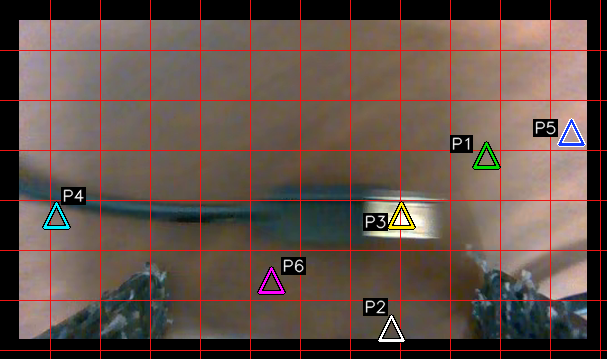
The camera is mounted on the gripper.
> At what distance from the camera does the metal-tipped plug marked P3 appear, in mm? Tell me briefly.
Measured from the camera, the metal-tipped plug marked P3 is 97 millimetres away.
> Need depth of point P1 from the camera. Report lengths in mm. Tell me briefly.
Measured from the camera, point P1 is 95 millimetres away.
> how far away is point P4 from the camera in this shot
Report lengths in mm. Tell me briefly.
In this image, the depth of point P4 is roughly 99 millimetres.
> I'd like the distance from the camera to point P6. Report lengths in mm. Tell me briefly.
Point P6 has a depth from the camera of 98 millimetres.
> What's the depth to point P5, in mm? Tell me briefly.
Point P5 lies at roughly 95 millimetres from the camera.
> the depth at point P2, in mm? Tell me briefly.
The distance from the camera to point P2 is 98 millimetres.
